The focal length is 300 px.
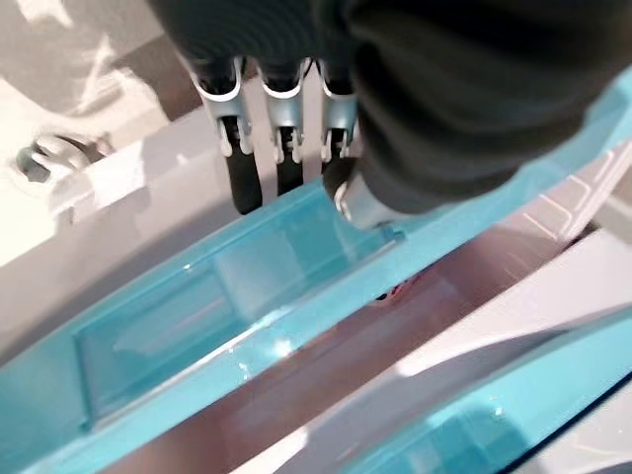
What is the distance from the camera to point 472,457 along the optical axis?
144mm

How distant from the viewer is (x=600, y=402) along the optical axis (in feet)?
0.48

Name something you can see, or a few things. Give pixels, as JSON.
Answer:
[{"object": "blue handle lip", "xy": [248, 257]}]
